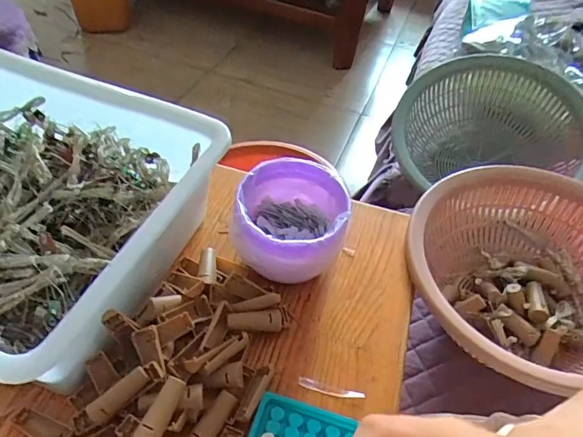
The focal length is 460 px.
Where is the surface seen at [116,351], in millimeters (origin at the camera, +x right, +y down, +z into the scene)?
(-144, 109, 374)

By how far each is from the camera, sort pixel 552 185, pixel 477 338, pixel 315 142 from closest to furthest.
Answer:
pixel 477 338
pixel 552 185
pixel 315 142

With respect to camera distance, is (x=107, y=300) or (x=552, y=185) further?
(x=552, y=185)

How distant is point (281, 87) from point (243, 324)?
4.300 feet

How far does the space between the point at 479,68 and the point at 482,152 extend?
0.473 ft

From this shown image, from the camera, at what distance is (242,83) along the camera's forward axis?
5.238ft

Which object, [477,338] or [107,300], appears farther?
[477,338]

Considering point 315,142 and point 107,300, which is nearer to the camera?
point 107,300

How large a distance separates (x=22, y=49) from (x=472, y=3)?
1190 mm

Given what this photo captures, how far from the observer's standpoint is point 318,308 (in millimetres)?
449

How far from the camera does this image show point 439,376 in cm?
53.0

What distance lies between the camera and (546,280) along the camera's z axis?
1.795 feet

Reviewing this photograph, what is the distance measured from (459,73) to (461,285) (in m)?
0.349

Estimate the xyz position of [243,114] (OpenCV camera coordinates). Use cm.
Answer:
(-17.0, -37.4, 163.0)

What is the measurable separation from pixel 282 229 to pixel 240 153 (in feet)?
1.495

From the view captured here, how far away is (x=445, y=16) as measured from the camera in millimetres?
1145

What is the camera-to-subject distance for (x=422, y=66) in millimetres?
1095

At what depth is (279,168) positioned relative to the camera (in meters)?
0.460

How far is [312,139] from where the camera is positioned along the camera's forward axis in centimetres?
170.0

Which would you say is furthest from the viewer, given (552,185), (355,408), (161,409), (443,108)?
(443,108)

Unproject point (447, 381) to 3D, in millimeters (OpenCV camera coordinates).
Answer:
(179, 187, 523)

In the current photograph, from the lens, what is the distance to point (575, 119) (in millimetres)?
722

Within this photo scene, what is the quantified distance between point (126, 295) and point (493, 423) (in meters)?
0.342
